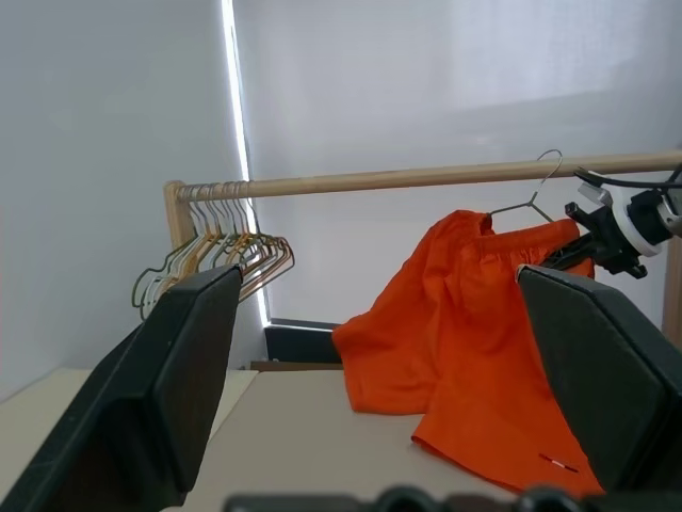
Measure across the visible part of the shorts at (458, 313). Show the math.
Real size ≈ 34.1 cm
Edge pixels: (450, 214), (471, 471)
Size in pixels = √((471 - 450)² + (471 - 214)²) = 258 px
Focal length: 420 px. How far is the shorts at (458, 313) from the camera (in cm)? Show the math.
Depth = focal length × real size / size in pixels = 420 × 34.1 / 258 = 55.5 cm
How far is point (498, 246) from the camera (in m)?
0.559
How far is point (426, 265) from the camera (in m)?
0.634
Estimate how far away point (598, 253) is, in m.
0.442
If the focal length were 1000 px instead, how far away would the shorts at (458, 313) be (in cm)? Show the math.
Depth = focal length × real size / size in pixels = 1000 × 34.1 / 258 = 132.2 cm
